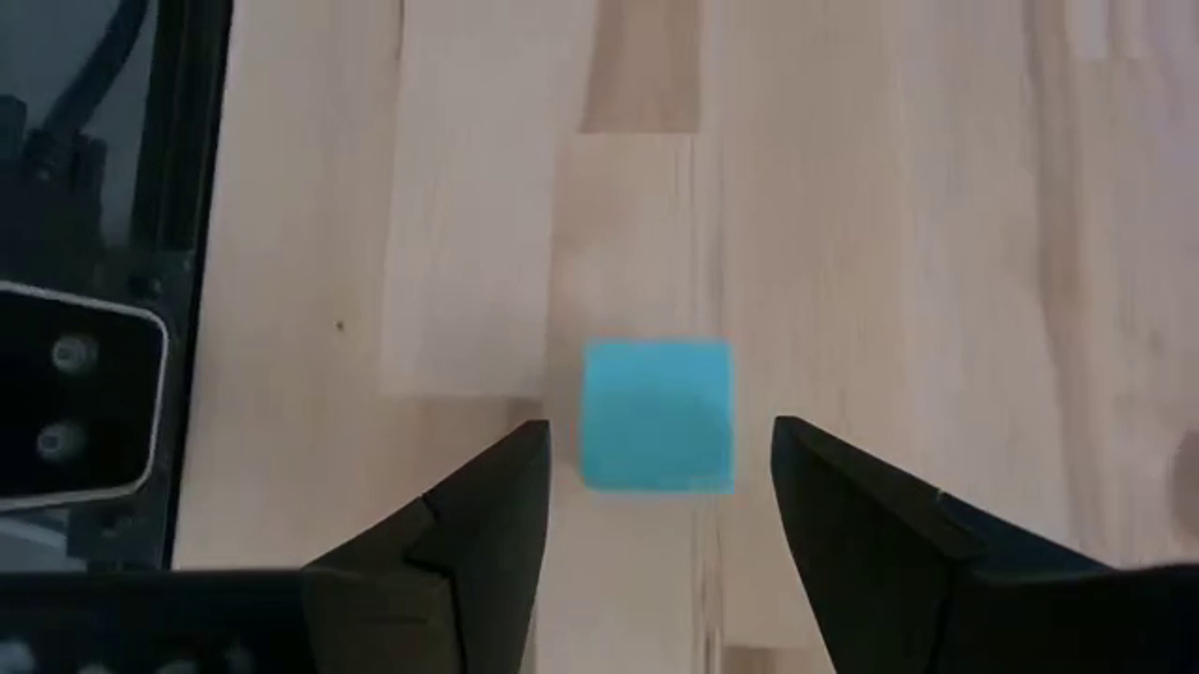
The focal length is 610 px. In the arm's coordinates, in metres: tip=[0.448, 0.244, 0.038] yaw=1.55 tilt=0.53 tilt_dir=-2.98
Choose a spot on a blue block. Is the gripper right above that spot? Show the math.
Blue block: pixel (656, 382)
Where the gripper would land: (672, 441)
Gap right in the image ≈ -0.003 m
Gap up in the image ≈ 0.012 m
Image right, in the arm's axes = (cos(yaw), sin(yaw)) = (cos(1.55), sin(1.55)) = (0.021, 1.000)
Image up, in the arm's axes = (-sin(yaw), cos(yaw)) = (-1.000, 0.021)
Move = gap right × image right + gap up × image up = -0.003 × (0.021, 1.000) + 0.012 × (-1.000, 0.021) = (-0.012, -0.003) m
Target = tip + move = (0.448, 0.244) + (-0.012, -0.003) = (0.436, 0.241) m
Length of the move = √((-0.012)² + (-0.003)²) = 0.012 m
Lined up (within 0.02 m)? 0.012 < 0.02, so yes
